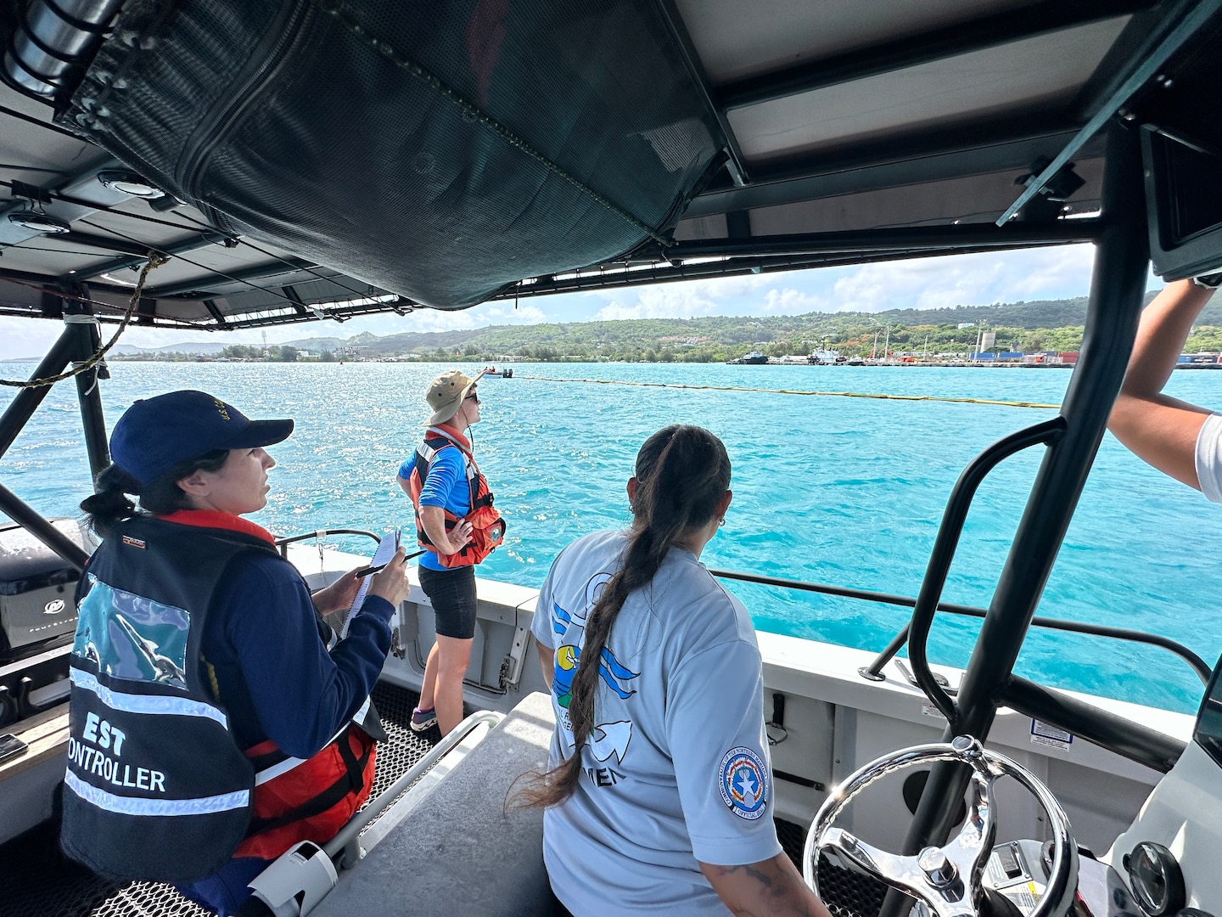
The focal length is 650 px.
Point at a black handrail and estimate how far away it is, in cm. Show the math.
Position in the image: (969, 614)
Edges: (713, 574), (1207, 666)
Size in the image = sqrt((1207 - 713)**2 + (666 - 574)**2) = 502 px
Real size ~ 127.6 cm
Distance = focal length * real size / size in the image = 650 * 127.6 / 502 = 165.2 cm
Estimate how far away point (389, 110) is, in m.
0.804
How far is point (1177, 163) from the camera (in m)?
0.995
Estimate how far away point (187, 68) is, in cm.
74.5
